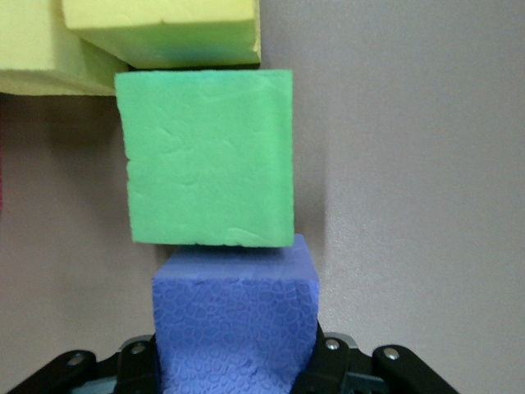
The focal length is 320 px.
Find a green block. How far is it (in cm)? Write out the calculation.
Pixel: (208, 133)
Edges: (204, 71), (206, 244)
Apparent span = sqrt((206 - 204)^2 + (244 - 71)^2) = 173 px
Actual span ≈ 6.0 cm
Depth = focal length * actual span / apparent span = 320 * 6.0 / 173 = 11.1 cm
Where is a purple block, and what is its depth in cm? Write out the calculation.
Pixel: (235, 308)
Edges: (156, 327), (317, 311)
Apparent span = sqrt((317 - 156)^2 + (327 - 311)^2) = 162 px
Actual span ≈ 5.6 cm
Depth = focal length * actual span / apparent span = 320 * 5.6 / 162 = 11.1 cm
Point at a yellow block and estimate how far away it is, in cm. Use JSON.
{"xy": [150, 33], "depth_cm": 11.0}
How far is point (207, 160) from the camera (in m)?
0.111
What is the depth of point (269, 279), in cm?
10.6
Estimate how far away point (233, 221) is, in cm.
11.5
